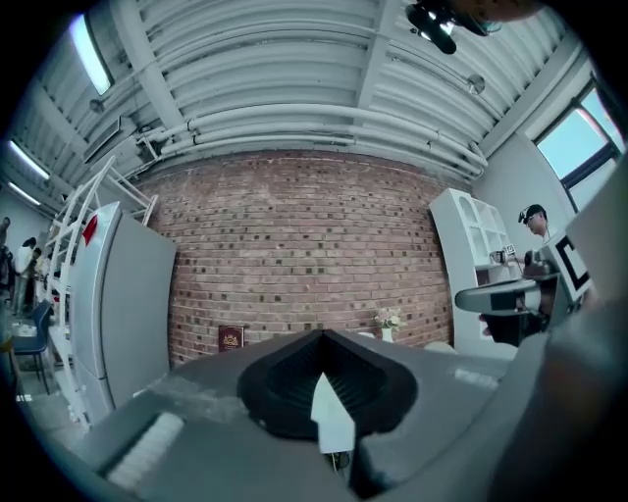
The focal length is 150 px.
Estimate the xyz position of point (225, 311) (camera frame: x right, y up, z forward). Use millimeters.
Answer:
(-581, -366, 818)

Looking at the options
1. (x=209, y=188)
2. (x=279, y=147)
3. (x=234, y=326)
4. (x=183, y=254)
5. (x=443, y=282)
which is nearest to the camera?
(x=234, y=326)

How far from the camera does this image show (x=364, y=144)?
1.156 m

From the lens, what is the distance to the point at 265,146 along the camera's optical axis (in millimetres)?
1222

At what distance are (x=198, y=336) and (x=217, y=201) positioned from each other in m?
1.023

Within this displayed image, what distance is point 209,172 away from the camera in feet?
3.708

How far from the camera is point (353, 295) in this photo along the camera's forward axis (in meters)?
0.909

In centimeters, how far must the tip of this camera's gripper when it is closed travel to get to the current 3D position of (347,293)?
84.7

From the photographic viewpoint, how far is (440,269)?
3.303ft

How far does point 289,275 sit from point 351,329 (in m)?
0.519

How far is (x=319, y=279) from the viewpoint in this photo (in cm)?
92.3

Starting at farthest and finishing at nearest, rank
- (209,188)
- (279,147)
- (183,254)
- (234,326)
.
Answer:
(279,147) → (209,188) → (183,254) → (234,326)

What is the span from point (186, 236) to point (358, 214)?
1354 mm

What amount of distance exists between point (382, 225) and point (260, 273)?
3.106 feet

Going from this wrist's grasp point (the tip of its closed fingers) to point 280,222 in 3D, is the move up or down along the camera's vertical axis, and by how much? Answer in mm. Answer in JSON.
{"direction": "up", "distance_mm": 280}

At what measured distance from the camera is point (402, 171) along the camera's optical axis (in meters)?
1.295

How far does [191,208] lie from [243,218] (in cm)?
53.7

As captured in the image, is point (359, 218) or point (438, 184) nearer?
point (359, 218)

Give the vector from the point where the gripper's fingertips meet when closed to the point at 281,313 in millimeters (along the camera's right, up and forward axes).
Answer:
(-224, -308, 737)

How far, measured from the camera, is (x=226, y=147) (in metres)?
1.168

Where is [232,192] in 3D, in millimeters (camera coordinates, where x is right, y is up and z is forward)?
(-697, 506, 1070)

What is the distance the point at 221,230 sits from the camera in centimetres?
97.0

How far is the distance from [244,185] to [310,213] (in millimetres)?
616

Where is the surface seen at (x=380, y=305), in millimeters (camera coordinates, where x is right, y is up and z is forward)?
(418, -340, 900)

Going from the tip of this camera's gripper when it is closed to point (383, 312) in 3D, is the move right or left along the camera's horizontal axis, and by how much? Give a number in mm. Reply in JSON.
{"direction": "right", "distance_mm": 368}

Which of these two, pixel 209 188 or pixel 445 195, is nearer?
pixel 445 195
